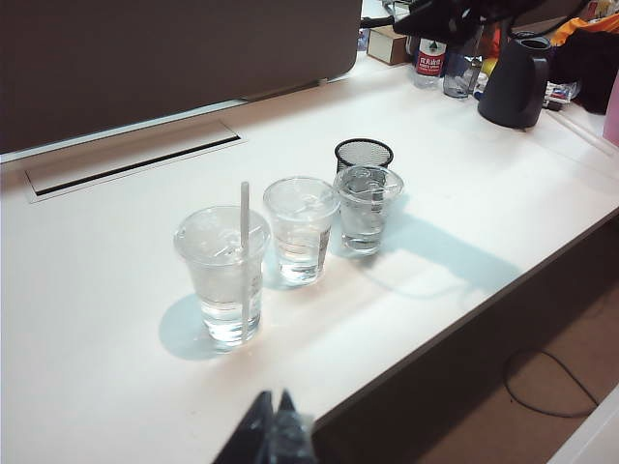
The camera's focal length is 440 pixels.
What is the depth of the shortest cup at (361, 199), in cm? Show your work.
Actual size ≈ 12.3 cm
Edge pixels: (344, 244), (376, 165)
Size in the image = sqrt((376 - 344)^2 + (244 - 165)^2) = 85 px
Depth = focal length * actual size / size in the image = 440 * 12.3 / 85 = 63.7 cm
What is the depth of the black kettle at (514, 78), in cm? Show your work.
Actual size ≈ 11.7 cm
Edge pixels: (492, 72), (546, 88)
Size in the image = sqrt((546 - 492)^2 + (88 - 72)^2) = 56 px
Depth = focal length * actual size / size in the image = 440 * 11.7 / 56 = 91.9 cm
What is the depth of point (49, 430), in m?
0.431
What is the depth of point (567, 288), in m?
1.657
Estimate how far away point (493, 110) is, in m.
1.000
